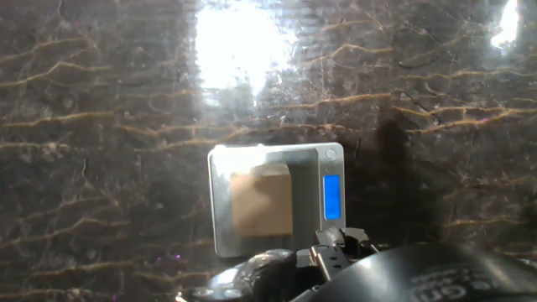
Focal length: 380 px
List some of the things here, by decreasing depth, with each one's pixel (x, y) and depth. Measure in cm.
1. silver digital scale: [316, 170], 35.8 cm
2. brown cardboard box: [262, 198], 29.6 cm

